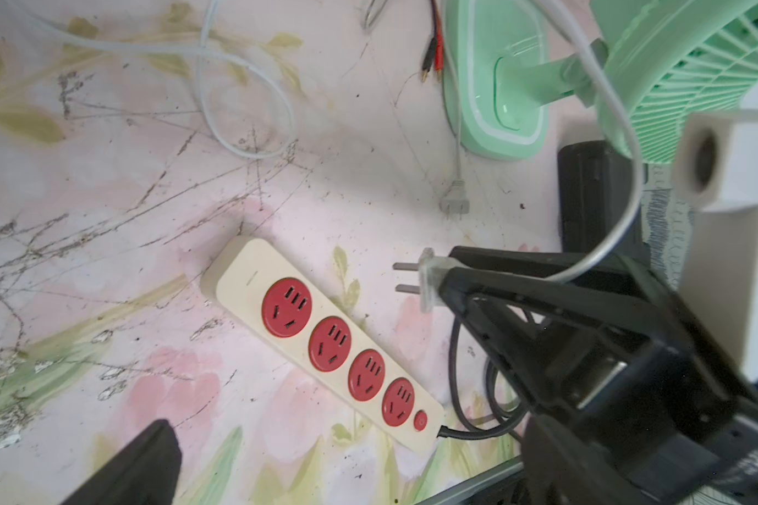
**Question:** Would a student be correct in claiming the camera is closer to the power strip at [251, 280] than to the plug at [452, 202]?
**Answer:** Yes.

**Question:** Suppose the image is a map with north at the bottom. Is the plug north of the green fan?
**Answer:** Yes.

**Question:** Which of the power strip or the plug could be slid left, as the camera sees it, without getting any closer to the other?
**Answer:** The power strip.

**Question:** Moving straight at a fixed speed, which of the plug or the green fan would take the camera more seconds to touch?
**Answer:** The plug.

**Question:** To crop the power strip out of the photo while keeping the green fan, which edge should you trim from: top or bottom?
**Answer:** Bottom.

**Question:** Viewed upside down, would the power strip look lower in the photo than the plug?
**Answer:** No.

